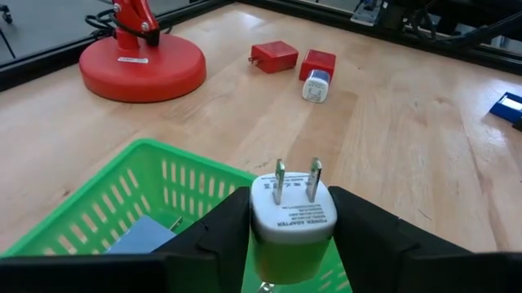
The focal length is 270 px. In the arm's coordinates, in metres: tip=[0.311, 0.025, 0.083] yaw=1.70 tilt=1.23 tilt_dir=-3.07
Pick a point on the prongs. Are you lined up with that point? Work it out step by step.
Prongs: pixel (279, 182)
Spot straight below the gripper: (287, 195)
Error right in the image ~ -0.007 m
Error up in the image ~ -0.009 m (measured parallel to the ground, though from here the point appears above the landing spot)
Image right, in the arm's axes = (cos(yaw), sin(yaw)) = (cos(1.70), sin(1.70)) = (-0.129, 0.992)
Image up, in the arm's axes = (-sin(yaw), cos(yaw)) = (-0.992, -0.129)
Move = error right * image right + error up * image up = -0.007 * (-0.129, 0.992) + (-0.009) * (-0.992, -0.129) = (0.010, -0.006) m
New position = tip + move = (0.311, 0.025) + (0.010, -0.006) = (0.321, 0.019) m
Distance to move = sqrt(0.010**2 + (-0.006)**2) = 0.012 m
Lined up (within 0.02 m)? 0.012 < 0.02, so yes
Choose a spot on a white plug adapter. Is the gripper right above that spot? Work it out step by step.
White plug adapter: pixel (291, 220)
Spot straight below the gripper: (287, 195)
Error right in the image ~ -0.003 m
Error up in the image ~ -0.022 m
Image right, in the arm's axes = (cos(yaw), sin(yaw)) = (cos(1.70), sin(1.70)) = (-0.129, 0.992)
Image up, in the arm's axes = (-sin(yaw), cos(yaw)) = (-0.992, -0.129)
Move = error right * image right + error up * image up = -0.003 * (-0.129, 0.992) + (-0.022) * (-0.992, -0.129) = (0.022, 0.000) m
New position = tip + move = (0.311, 0.025) + (0.022, 0.000) = (0.333, 0.025) m
Distance to move = sqrt(0.022**2 + 0.000**2) = 0.022 m
Lined up (within 0.02 m)? 0.022 >= 0.02, so no
